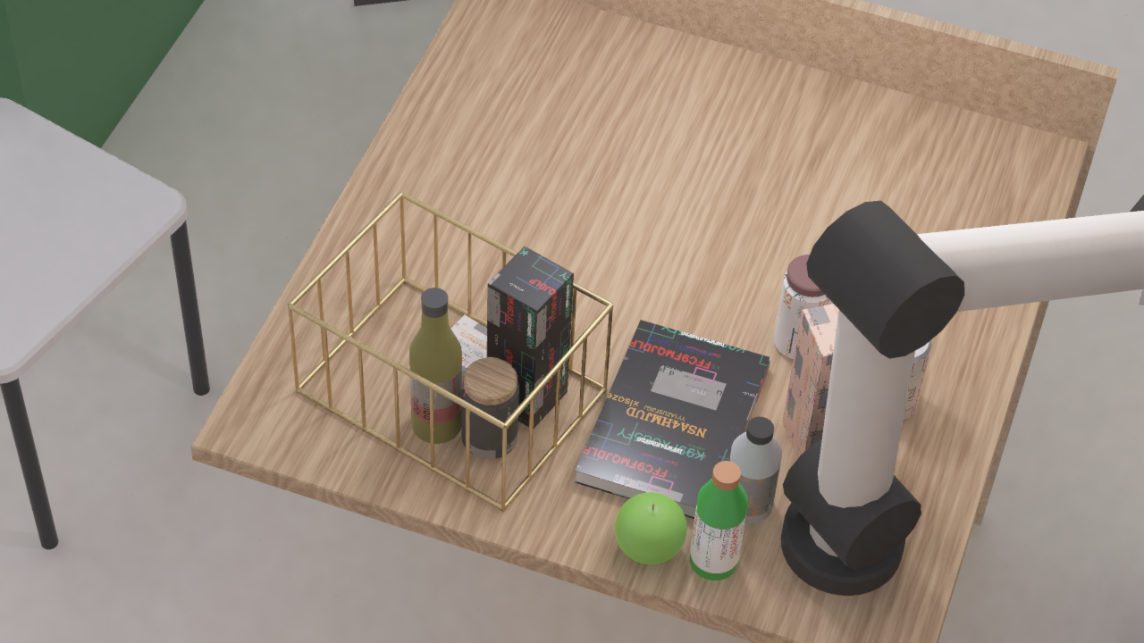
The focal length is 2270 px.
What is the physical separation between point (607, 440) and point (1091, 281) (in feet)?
2.077

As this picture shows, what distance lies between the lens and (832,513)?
8.146ft

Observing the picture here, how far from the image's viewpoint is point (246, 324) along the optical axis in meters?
3.933

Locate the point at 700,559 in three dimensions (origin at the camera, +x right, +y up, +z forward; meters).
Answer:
(0.144, -0.267, 2.545)

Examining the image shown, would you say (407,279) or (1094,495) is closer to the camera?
(407,279)

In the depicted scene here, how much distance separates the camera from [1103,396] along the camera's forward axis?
389.9 centimetres

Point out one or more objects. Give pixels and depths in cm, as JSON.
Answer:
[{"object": "jar", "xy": [493, 398], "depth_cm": 257.1}, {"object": "bottle", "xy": [719, 523], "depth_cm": 247.9}]

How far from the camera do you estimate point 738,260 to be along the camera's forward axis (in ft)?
9.434

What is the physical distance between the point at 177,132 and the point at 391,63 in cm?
43.6

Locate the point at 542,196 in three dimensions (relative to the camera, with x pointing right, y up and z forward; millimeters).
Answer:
(-38, 161, 2933)

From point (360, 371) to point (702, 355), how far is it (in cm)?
42.6

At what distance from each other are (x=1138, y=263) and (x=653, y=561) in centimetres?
63.1

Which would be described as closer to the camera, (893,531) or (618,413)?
(893,531)

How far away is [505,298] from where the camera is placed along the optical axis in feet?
8.350

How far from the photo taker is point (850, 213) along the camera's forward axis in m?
2.205

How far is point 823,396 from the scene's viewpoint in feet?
8.430

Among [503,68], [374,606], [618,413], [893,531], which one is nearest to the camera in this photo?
[893,531]

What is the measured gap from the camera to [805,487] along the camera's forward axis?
2508 millimetres
